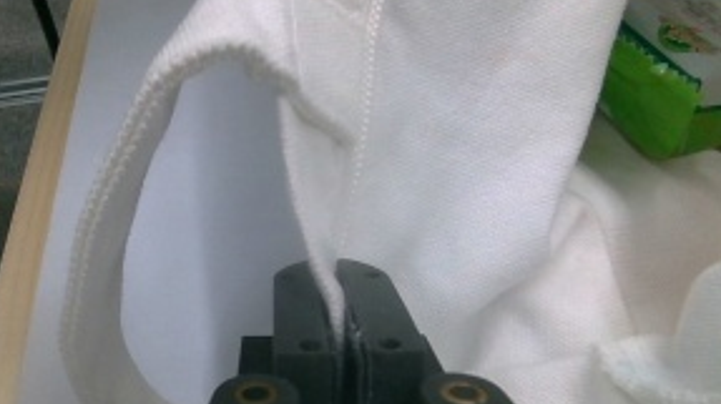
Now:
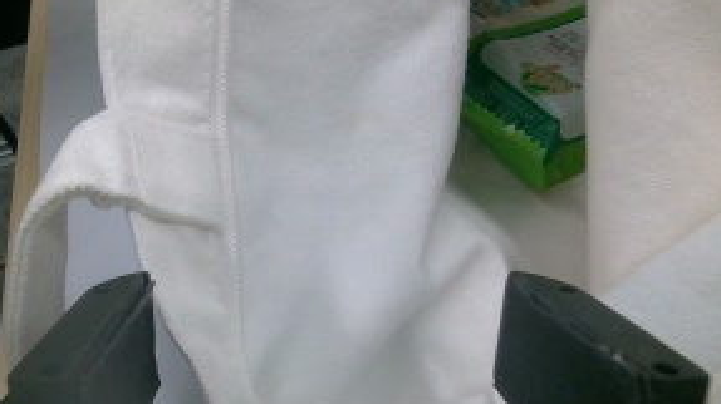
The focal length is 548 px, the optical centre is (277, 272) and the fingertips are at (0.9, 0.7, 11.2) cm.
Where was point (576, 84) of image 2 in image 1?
[720, 48]
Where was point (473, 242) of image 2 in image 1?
[582, 213]
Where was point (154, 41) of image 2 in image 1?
out of view
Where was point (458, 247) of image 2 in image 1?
[570, 218]
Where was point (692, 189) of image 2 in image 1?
out of view
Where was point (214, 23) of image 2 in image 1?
out of view
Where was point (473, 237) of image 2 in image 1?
[584, 208]
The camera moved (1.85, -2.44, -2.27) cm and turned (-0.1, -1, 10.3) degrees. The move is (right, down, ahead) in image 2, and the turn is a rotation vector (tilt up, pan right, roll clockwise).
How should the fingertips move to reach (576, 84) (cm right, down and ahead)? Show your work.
In image 1: (720, 48)
Lens distortion: small
With the camera's turn undone = (720, 48) rotated by (0.1, 1, -10.3) degrees = (688, -34)
Parallax in y = -34 − 84 = -118 px
Pixels from centre = -34 − 272 = -306 px
Depth = (focal length × move down − pixels from centre × move ahead) ÷ parallax = (548 × (-2.44) − (-306) × (-2.27)) ÷ (-118) = (-1337.12 − 694.62) ÷ (-118) = -2031.74 ÷ (-118) = 17.2 cm
Right of the camera = (x − centre x) × depth ÷ focal length = (576 − 277) × 17.2 ÷ 548 = 9.4 cm
Down from the camera = (y − centre y) × depth ÷ focal length = (84 − 272) × 17.2 ÷ 548 = -5.9 cm
Offset = (right, down, depth) − fingertips = (9.4, -5.9, 17.2) − (0.9, 0.7, 11.2) = (8.5, -6.6, 6.0) cm
Would closing now pinch that exact spot? no
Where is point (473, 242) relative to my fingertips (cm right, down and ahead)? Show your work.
In image 1: (582, 213)
Lens distortion: small
With the camera's turn undone = (582, 213) rotated by (0.1, 1, -10.3) degrees = (579, 156)
Parallax in x = 579 − 473 = 106 px
Pixels from centre = 579 − 277 = 302 px
Depth = (focal length × move right − pixels from centre × move ahead) ÷ parallax = (548 × 1.85 − 302 × (-2.27)) ÷ 106 = (1013.8 − (-685.54)) ÷ 106 = 1699.34 ÷ 106 = 16.0 cm
Right of the camera = (x − centre x) × depth ÷ focal length = (473 − 277) × 16.0 ÷ 548 = 5.7 cm
Down from the camera = (y − centre y) × depth ÷ focal length = (242 − 272) × 16.0 ÷ 548 = -0.9 cm
Offset = (right, down, depth) − fingertips = (5.7, -0.9, 16.0) − (0.9, 0.7, 11.2) = (4.8, -1.6, 4.8) cm
Would closing now pinch that exact spot? no
